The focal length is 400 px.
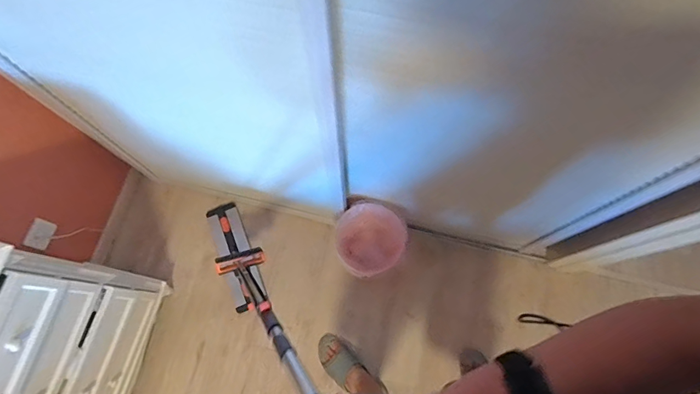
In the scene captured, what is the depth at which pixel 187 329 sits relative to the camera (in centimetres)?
145.2

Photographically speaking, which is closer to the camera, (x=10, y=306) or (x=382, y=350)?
(x=10, y=306)

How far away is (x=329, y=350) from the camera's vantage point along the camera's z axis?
140.4 centimetres

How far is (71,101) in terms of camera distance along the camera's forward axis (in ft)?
3.472

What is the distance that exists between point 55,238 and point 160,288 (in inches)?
13.87

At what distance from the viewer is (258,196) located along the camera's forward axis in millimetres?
1576

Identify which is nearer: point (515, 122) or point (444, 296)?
point (515, 122)

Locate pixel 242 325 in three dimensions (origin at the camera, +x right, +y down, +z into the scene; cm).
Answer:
(-39.2, 46.6, 144.7)

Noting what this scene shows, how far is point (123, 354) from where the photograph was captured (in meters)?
1.215

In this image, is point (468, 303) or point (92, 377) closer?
point (92, 377)

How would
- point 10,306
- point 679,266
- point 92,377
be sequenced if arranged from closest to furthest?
point 10,306 → point 92,377 → point 679,266

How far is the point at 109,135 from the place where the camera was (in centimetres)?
127.4

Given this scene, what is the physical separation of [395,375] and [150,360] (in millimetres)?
873

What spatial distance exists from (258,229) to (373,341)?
0.610 metres

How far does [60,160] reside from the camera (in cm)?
126.7

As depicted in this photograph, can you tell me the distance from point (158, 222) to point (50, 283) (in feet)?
2.387

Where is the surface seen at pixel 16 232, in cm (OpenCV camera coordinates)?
(-95.6, 10.1, 114.0)

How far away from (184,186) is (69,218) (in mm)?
396

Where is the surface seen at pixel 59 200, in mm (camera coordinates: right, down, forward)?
(-926, 11, 1268)

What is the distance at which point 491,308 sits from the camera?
1.438 m

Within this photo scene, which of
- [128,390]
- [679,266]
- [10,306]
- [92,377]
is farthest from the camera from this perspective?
[679,266]

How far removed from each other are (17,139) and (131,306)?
0.578 meters

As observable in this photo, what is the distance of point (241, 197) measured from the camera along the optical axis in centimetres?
158.0
